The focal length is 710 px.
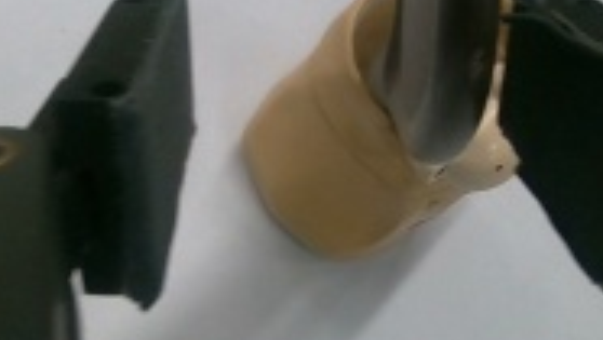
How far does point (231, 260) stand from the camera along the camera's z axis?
24.1cm

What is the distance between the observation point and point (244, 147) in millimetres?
248

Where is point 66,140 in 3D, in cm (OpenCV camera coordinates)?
(-2.8, -0.4, 8.4)

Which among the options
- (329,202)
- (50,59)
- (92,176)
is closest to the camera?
(92,176)

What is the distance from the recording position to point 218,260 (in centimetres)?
24.0

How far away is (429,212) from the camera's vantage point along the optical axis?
21.9 cm

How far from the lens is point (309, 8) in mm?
293

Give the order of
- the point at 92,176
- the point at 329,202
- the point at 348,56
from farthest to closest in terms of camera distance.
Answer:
the point at 329,202 > the point at 348,56 > the point at 92,176

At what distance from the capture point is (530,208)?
299mm

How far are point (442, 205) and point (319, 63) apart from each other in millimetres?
59

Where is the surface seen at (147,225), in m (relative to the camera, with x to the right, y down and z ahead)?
(-0.019, 0.007, 0.090)

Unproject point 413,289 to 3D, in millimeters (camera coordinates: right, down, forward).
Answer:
(41, 43, 263)

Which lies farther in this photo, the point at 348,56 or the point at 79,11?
the point at 79,11

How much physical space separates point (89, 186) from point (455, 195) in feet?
0.47

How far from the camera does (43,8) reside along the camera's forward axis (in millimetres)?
248

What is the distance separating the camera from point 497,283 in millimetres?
279

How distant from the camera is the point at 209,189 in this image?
0.812 ft

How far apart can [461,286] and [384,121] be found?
0.357 feet

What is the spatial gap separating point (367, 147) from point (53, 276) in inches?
5.50

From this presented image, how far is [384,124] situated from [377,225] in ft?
0.14

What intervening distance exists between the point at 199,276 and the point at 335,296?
1.93 inches

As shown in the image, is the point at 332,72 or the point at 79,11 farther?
the point at 79,11
